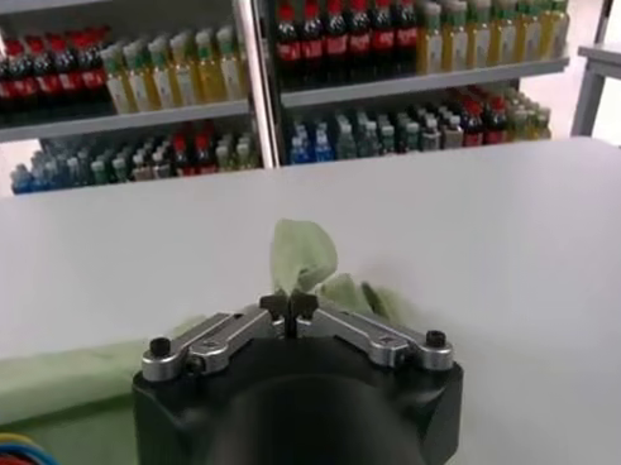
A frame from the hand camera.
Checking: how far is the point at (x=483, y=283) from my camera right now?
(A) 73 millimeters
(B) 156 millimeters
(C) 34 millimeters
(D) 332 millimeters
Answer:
(D)
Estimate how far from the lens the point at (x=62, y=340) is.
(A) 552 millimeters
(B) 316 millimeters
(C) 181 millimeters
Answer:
(B)
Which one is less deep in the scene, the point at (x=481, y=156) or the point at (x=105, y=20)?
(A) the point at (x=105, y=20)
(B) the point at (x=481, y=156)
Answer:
(B)
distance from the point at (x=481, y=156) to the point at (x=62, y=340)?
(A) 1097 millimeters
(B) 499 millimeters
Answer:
(B)
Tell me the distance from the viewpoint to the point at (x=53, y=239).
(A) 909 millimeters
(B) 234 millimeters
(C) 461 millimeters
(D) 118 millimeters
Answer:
(C)
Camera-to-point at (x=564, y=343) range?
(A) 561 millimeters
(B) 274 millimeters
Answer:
(B)
